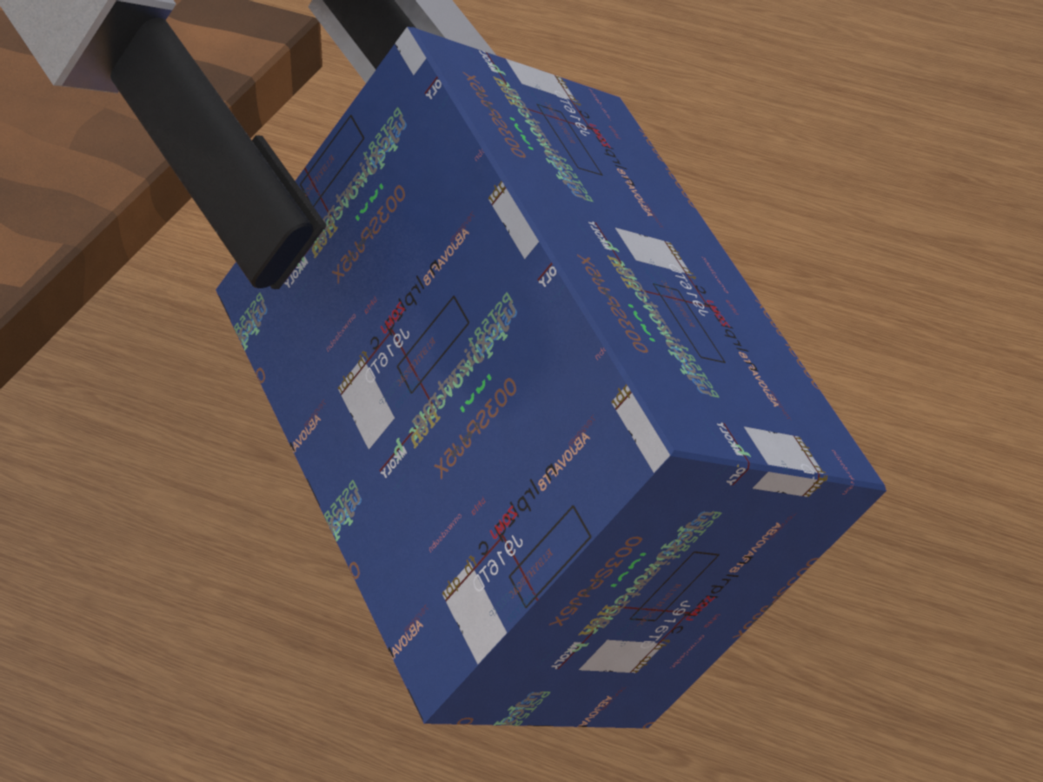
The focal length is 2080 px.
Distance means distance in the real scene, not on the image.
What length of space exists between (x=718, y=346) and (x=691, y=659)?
0.221 ft

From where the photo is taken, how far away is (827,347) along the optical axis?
69.57 inches

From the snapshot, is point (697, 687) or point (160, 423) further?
point (160, 423)

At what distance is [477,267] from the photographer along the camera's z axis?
1.327 ft

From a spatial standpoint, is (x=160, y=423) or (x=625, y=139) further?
(x=160, y=423)

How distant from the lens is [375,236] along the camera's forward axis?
42.8cm

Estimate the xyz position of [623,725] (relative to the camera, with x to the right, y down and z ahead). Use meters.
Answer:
(0.021, 0.071, 0.438)

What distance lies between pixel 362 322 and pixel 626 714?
98mm

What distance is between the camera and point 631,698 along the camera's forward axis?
1.409 feet

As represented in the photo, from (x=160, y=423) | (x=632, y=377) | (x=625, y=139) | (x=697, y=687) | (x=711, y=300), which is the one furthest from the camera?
(x=160, y=423)

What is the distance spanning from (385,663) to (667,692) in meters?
1.07

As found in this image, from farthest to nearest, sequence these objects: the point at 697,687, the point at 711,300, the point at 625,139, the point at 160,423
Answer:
1. the point at 160,423
2. the point at 697,687
3. the point at 625,139
4. the point at 711,300

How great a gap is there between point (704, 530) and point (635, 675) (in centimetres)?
4.7

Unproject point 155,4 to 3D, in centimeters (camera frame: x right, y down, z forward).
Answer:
(-7.5, -8.0, 42.9)

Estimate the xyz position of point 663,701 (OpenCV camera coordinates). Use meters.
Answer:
(0.030, 0.065, 0.437)

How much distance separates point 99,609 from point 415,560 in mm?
1162

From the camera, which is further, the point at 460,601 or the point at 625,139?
the point at 625,139

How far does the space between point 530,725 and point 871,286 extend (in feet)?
4.77

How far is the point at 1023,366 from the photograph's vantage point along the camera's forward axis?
175.2 cm

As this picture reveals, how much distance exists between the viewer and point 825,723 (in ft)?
4.77

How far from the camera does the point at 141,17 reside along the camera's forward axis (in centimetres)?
42.9

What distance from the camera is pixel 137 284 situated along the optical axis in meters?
1.82

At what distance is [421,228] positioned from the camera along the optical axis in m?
0.42
